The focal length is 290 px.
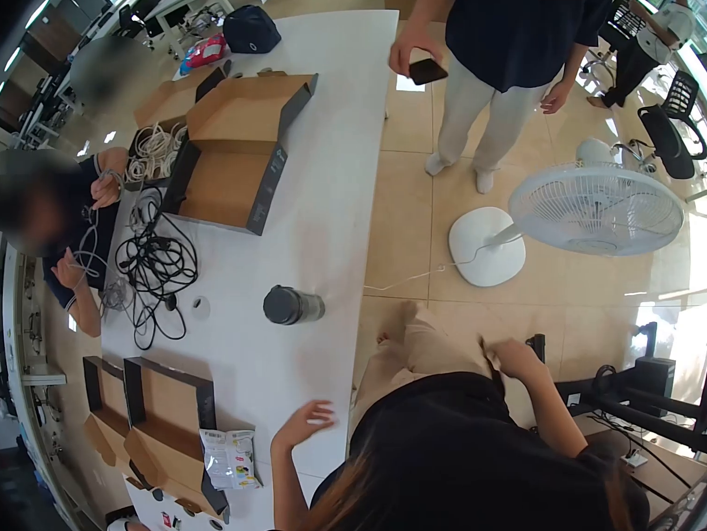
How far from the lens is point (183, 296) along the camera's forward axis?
2.297 feet

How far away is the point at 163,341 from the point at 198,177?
0.501m

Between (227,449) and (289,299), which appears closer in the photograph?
(289,299)

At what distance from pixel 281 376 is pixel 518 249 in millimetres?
1243

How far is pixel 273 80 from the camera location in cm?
76.7

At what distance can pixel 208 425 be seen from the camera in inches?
23.89

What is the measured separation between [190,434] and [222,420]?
0.155m

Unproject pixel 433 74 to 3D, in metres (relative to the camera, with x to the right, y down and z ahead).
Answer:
(0.153, -0.390, 0.468)

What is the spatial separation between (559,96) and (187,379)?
145.4 cm

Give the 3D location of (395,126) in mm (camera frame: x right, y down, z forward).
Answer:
(243, -860, 1606)

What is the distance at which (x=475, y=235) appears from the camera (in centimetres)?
128.1

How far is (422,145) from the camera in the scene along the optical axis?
1483mm

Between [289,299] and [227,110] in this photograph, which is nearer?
[289,299]

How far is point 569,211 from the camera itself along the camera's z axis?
0.463 meters

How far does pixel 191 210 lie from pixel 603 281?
6.691 ft

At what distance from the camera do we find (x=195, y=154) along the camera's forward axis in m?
0.769

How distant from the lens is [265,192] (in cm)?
65.3

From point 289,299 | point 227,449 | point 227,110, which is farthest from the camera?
point 227,110

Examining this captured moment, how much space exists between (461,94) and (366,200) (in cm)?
62.4

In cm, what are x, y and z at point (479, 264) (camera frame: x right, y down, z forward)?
(61.4, -0.6, 130.2)

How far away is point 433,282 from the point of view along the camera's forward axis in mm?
1342

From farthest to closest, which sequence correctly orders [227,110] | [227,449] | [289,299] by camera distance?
1. [227,110]
2. [227,449]
3. [289,299]
